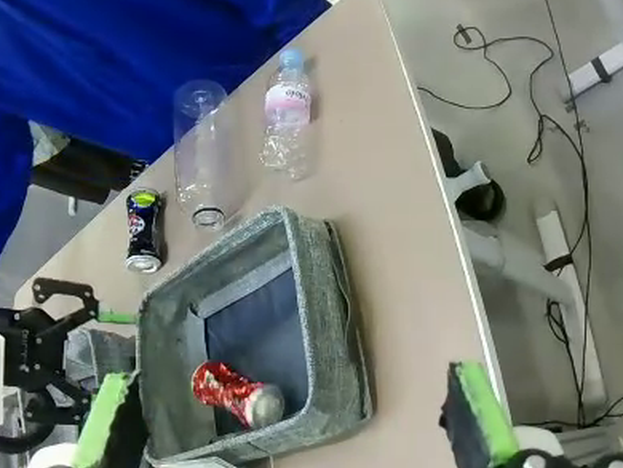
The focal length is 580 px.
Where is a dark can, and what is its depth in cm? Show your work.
Location: (146, 202)
Endpoints: (143, 189), (143, 272)
Apparent span = 272 - 189 = 83 px
Physical span: about 13.4 cm
Distance = focal length * physical span / apparent span = 580 * 13.4 / 83 = 93.6 cm
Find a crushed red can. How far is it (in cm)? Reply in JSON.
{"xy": [221, 387], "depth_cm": 61.8}
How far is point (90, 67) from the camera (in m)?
0.771
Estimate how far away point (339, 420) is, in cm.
49.8
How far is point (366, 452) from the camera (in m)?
0.515
